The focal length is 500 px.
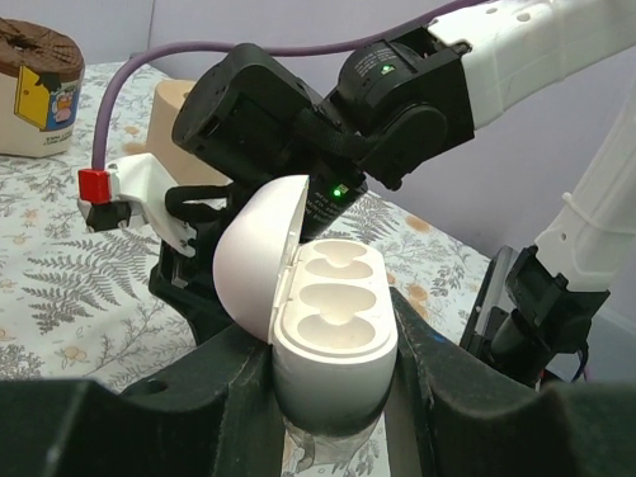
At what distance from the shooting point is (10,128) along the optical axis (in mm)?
532

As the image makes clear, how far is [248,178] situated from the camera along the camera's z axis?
0.293 metres

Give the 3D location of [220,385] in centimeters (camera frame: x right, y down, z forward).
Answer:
(-1.5, 2.2, 7.6)

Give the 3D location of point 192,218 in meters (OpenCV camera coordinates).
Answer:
(-0.085, -0.013, 0.343)

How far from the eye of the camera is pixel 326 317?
0.100 meters

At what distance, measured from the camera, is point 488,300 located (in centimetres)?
65.0

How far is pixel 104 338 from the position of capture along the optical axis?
0.408 m

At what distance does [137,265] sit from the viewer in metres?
0.486

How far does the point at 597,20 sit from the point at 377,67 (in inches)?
5.25

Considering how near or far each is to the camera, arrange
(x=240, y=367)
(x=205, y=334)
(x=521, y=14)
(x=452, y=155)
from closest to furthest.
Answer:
(x=240, y=367)
(x=521, y=14)
(x=205, y=334)
(x=452, y=155)

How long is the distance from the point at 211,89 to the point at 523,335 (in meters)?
0.400

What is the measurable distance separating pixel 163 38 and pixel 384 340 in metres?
0.970

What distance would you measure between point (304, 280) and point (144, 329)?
35.5 cm

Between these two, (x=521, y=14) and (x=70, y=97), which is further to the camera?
(x=70, y=97)

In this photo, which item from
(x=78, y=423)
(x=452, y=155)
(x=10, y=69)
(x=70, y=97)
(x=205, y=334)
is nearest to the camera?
(x=78, y=423)

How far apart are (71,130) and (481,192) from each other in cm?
57.7

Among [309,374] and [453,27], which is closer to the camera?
[309,374]

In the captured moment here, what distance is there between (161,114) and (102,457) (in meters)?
0.571

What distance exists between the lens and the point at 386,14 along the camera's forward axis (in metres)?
0.734

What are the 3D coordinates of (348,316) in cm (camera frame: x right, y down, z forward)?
(0.6, 1.6, 10.3)

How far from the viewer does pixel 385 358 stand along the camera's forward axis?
9.0cm

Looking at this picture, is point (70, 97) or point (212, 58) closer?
point (70, 97)

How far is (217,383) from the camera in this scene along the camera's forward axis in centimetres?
7.7
